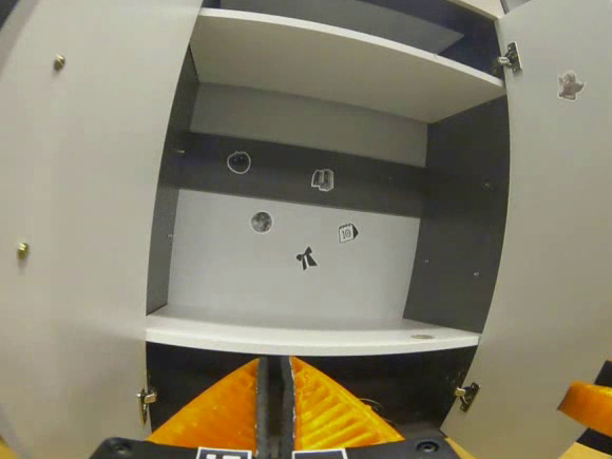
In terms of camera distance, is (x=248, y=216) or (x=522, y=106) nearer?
(x=522, y=106)

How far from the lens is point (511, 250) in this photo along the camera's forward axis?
40.3 cm

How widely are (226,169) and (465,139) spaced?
0.429 meters

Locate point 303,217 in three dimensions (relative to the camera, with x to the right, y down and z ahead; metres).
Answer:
(-0.005, -0.024, 0.617)

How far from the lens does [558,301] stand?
31.3cm

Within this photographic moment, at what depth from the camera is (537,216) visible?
361 millimetres

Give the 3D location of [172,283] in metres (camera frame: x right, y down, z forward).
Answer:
(-0.245, 0.116, 0.583)

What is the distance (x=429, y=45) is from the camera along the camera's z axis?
53.3cm

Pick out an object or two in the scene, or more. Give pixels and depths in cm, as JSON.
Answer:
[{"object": "shoe cabinet", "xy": [308, 145], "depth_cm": 60.1}]

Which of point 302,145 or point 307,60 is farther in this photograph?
point 302,145

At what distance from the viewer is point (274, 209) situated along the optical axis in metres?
0.605

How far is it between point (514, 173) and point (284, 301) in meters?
0.470

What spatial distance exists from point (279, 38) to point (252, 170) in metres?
0.276

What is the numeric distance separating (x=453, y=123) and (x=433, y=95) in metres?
0.097

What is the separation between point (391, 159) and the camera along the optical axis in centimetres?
63.5

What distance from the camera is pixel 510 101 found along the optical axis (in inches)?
15.55

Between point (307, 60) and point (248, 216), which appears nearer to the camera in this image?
point (307, 60)

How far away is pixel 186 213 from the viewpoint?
0.574 m
